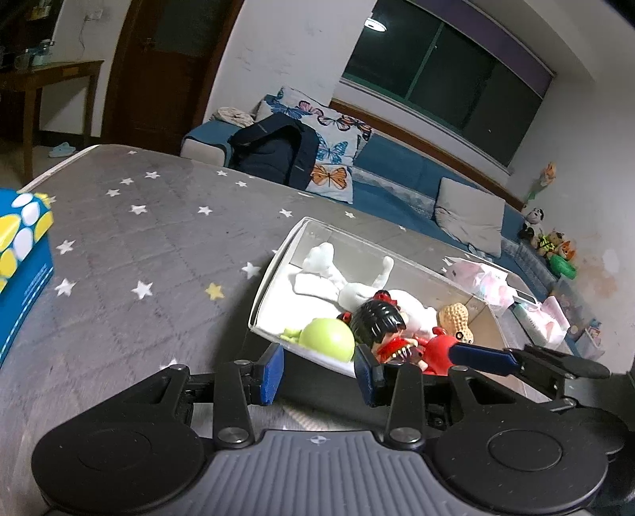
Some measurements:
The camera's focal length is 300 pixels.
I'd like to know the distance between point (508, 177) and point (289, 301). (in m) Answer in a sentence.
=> The direct distance between point (508, 177) and point (289, 301) works out to 3.203 metres.
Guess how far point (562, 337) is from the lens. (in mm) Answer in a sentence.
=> The range from the camera to point (562, 337) is 457 millimetres.
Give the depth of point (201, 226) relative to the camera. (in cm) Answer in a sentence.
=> Relative to the camera, point (201, 226) sits at a depth of 37.3 centimetres.
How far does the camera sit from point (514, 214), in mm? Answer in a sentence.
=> Relative to the camera, point (514, 214) sits at a depth of 2120 millimetres.
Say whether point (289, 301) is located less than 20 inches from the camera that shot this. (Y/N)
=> Y.
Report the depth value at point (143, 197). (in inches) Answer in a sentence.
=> The camera is separated from point (143, 197) by 14.6 inches.
